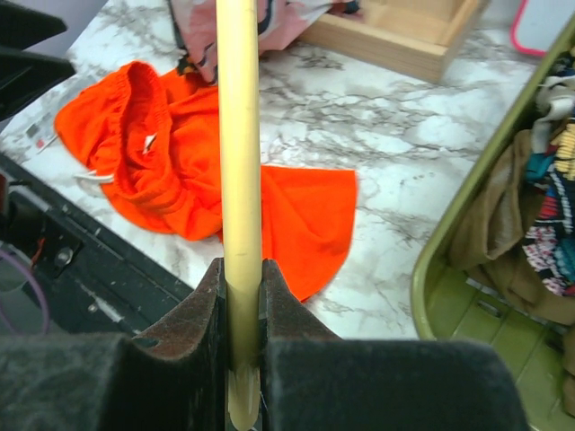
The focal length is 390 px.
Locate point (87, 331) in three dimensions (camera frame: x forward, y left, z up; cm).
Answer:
(51.3, 27.4, -15.9)

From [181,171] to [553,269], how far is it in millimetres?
423

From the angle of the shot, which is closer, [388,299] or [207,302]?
[207,302]

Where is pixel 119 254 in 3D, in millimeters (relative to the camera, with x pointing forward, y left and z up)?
(551, 244, -57)

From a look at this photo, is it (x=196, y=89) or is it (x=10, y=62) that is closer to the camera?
(x=10, y=62)

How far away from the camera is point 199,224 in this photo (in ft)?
1.590

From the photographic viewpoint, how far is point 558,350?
367 millimetres

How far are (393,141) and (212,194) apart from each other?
0.243m

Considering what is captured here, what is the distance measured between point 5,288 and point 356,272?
0.531 m

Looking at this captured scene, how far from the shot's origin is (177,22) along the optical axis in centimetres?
44.2

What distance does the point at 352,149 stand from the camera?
1.715 ft

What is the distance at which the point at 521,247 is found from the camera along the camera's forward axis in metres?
0.327

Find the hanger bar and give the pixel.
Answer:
(239, 162)

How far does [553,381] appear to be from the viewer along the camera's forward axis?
1.179ft

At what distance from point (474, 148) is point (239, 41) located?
45.1cm

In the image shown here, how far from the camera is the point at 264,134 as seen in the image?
0.566 m

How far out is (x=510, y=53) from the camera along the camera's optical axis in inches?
20.48

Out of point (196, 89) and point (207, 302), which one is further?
point (196, 89)
